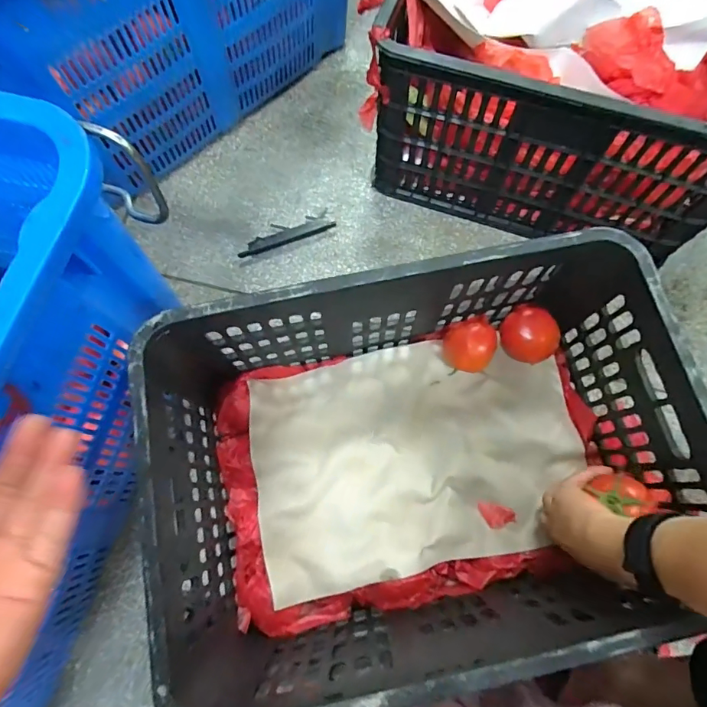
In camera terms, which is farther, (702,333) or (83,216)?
(702,333)

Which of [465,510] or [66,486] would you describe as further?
[465,510]

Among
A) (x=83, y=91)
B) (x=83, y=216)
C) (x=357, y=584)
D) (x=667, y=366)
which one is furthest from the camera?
(x=83, y=91)

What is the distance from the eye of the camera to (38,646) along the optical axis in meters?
0.483

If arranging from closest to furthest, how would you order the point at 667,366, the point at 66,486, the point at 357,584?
the point at 66,486 < the point at 667,366 < the point at 357,584

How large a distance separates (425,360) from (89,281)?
388 mm

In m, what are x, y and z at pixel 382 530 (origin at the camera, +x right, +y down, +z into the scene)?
(0.035, 0.214, 0.548)

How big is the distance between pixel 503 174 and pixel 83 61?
1.846 feet

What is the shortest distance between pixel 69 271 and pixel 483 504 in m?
0.495

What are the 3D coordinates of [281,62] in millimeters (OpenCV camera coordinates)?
(-124, -503, 783)

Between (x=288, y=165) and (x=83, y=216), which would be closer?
(x=83, y=216)

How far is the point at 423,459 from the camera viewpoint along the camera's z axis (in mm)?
568

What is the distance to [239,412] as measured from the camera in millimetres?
580

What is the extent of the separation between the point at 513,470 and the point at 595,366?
0.160 metres

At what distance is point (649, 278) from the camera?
422mm

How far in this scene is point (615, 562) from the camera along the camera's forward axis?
1.239ft

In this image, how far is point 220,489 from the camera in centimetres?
55.3

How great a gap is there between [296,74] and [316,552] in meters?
0.801

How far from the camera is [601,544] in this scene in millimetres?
395

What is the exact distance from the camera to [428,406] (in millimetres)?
583

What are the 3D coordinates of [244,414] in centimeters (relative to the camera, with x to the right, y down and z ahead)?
(-14.0, 7.8, 58.3)

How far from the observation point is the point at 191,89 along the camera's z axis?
2.253ft

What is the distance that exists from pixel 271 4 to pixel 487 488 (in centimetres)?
76.3
